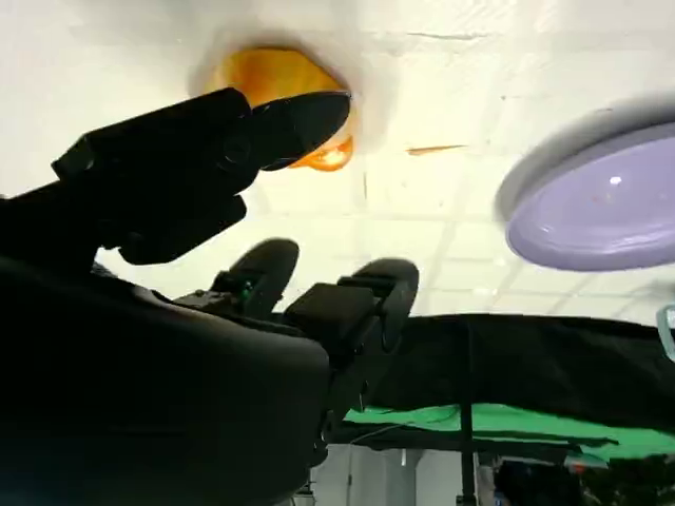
Weighing the spot at (261, 187) against the spot at (343, 260) for camera distance, the nearer is the spot at (261, 187).
Of the spot at (430, 345) and the spot at (604, 101), the one with the larger depth is the spot at (430, 345).
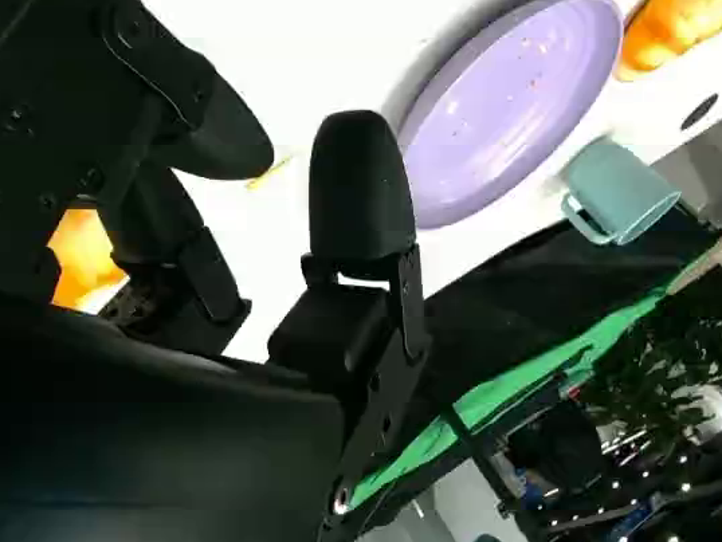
Weighing the spot at (706, 125) against the spot at (603, 112) for camera distance, the nearer is the spot at (603, 112).
Of the spot at (411, 535) and the spot at (529, 208), the one with the larger depth is the spot at (411, 535).
